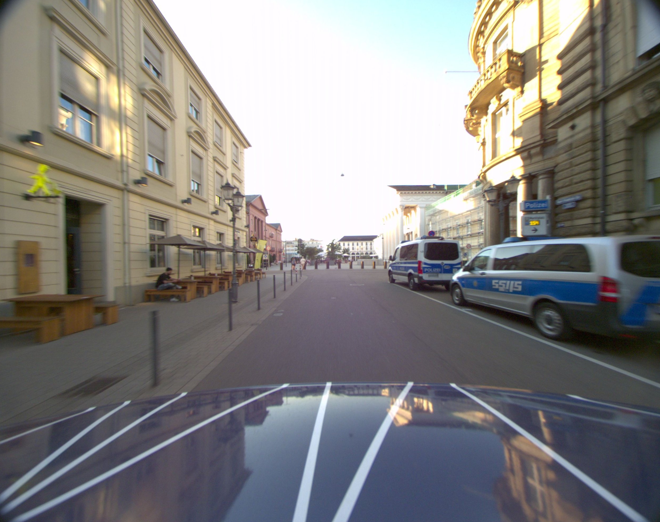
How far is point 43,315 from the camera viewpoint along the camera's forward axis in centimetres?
552

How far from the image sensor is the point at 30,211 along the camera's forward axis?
568 centimetres

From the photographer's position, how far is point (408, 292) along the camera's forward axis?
1146cm

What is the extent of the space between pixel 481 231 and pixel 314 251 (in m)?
32.4

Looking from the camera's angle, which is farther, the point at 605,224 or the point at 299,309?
the point at 605,224

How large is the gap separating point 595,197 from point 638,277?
871cm

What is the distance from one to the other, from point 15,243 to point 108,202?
8.99 ft

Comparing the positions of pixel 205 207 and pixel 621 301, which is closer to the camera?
pixel 621 301

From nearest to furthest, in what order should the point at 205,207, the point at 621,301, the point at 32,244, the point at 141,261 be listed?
the point at 621,301 → the point at 32,244 → the point at 141,261 → the point at 205,207

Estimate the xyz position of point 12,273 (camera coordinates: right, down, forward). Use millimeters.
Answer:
(-7035, 273, 5319)

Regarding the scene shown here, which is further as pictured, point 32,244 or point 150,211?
point 150,211

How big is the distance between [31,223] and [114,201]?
96.8 inches

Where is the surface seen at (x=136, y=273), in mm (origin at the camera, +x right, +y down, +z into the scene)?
(-6952, 462, 8638)

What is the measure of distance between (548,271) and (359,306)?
5.11 meters

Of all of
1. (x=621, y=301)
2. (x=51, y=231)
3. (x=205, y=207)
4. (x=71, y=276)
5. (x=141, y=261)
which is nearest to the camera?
(x=621, y=301)

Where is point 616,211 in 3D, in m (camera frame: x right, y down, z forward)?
(10.27, -1.75, 8.65)

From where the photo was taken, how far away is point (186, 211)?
11492 millimetres

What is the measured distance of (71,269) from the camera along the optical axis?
655cm

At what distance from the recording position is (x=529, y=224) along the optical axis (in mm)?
11098

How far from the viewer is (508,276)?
5.62 meters

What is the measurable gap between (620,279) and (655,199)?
8.55m

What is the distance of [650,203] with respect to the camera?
823cm

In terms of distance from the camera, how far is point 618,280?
3.45 m
